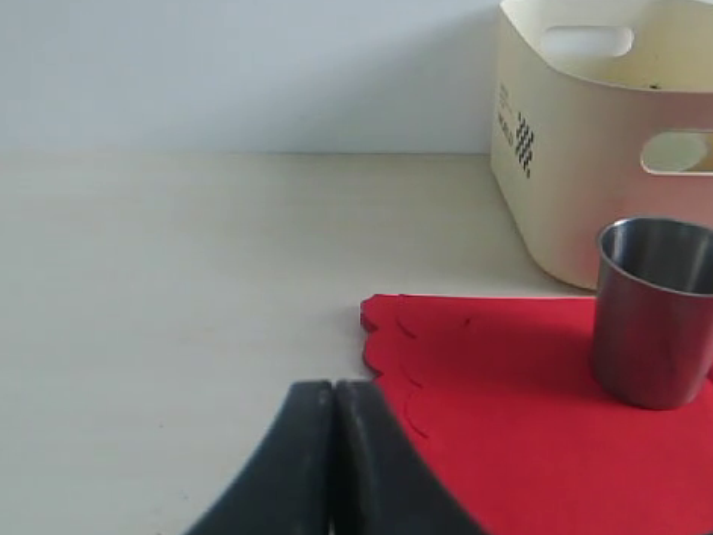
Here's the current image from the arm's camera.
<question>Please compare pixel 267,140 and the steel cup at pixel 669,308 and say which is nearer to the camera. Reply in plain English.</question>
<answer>The steel cup at pixel 669,308 is closer.</answer>
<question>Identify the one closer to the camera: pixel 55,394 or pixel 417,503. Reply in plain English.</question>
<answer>pixel 417,503</answer>
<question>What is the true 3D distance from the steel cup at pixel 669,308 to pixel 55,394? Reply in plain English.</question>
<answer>~312 millimetres</answer>
